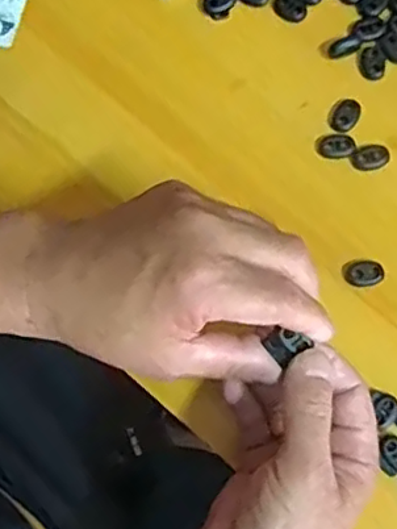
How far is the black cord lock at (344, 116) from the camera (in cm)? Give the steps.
Opposite edges: (344, 99), (344, 133)
Actual span ≈ 2.1 cm
Apparent span = 133 - 99 = 34 px
Focal length ≈ 740 px
Depth = focal length * actual span / apparent span = 740 * 2.1 / 34 = 45.7 cm
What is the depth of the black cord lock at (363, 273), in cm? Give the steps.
Opposite edges: (342, 273), (385, 273)
Actual span ≈ 2.5 cm
Apparent span = 385 - 342 = 43 px
Depth = focal length * actual span / apparent span = 740 * 2.5 / 43 = 43.0 cm
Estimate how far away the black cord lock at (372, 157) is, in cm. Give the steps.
Opposite edges: (350, 159), (389, 158)
Actual span ≈ 2.4 cm
Apparent span = sqrt((389 - 350)^2 + (159 - 158)^2) = 39 px
Depth = focal length * actual span / apparent span = 740 * 2.4 / 39 = 45.5 cm
